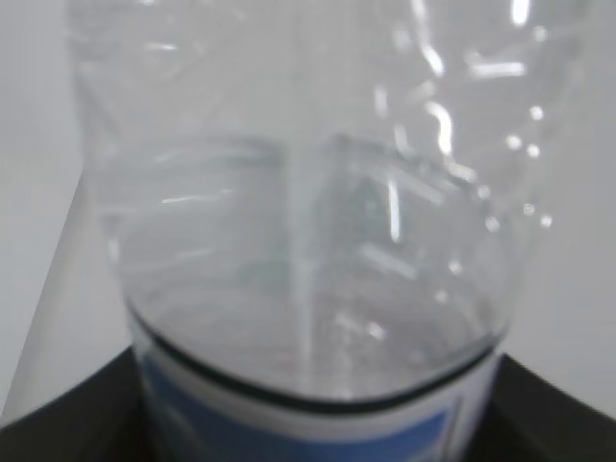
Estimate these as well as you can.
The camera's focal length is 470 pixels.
What's the range from the camera to point column 56, row 39? Reply in plain English. Answer: Its depth is about 44.1 centimeters.
Give me the depth of point column 104, row 326. Reply in plain English. Answer: Around 42.2 centimeters.
At what distance from the camera does point column 80, row 124 appear? Reply in plain English. Answer: It's roughly 48.0 centimeters from the lens.
Checking: how far is point column 37, row 166 from my camera right now? Reply in plain English. Answer: 42.1 centimeters.
From the camera, how far is point column 55, row 105? Reply in plain English. Answer: I'd say 44.2 centimeters.
the depth at point column 30, row 275? Reply in plain English. Answer: The depth is 41.8 centimeters.
